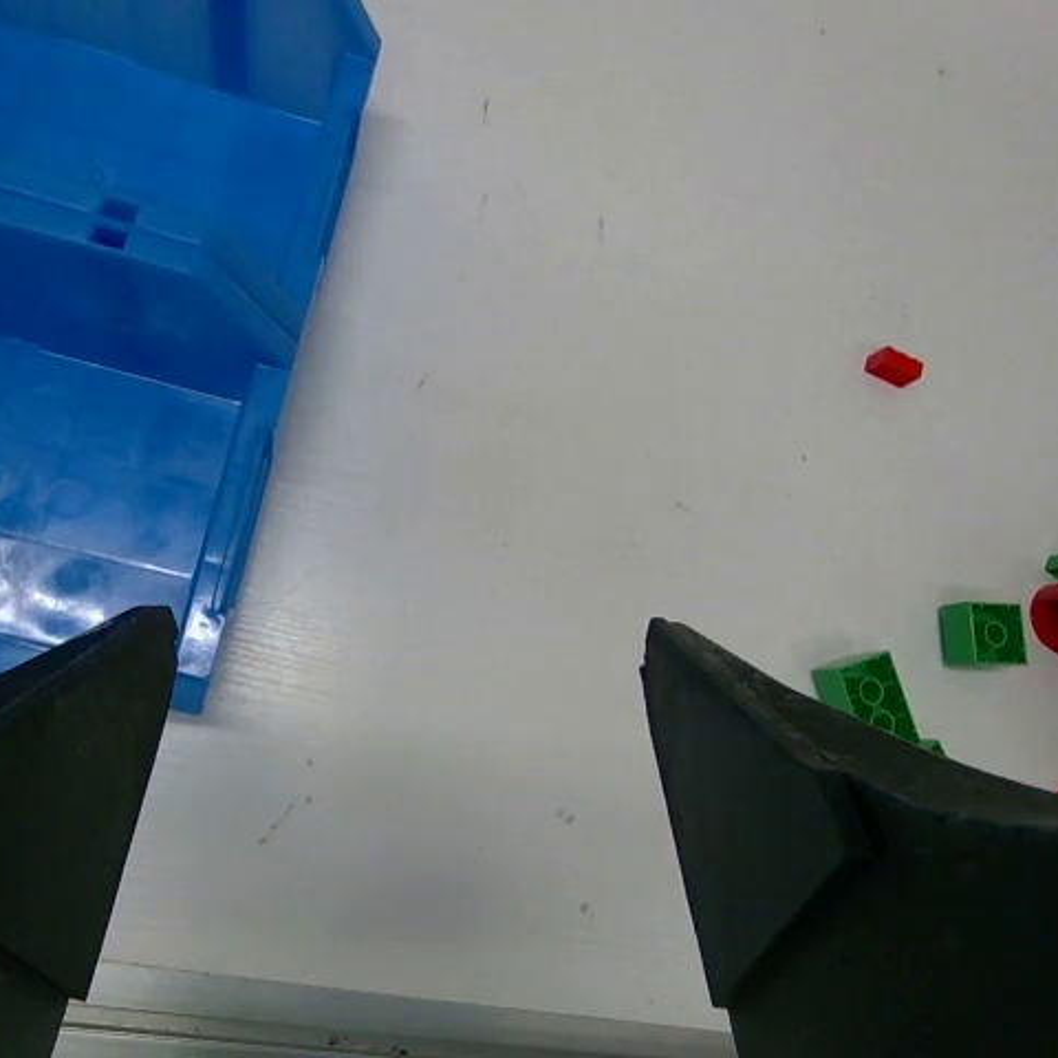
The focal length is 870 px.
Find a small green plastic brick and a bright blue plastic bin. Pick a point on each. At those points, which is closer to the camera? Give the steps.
Small green plastic brick: pixel (984, 633), depth ~ 43.0 cm
Bright blue plastic bin: pixel (9, 391), depth ~ 37.3 cm
Depths: 37.3 < 43.0
Answer: bright blue plastic bin
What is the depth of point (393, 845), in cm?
37.5
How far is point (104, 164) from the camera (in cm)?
40.0
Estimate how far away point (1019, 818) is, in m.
0.063
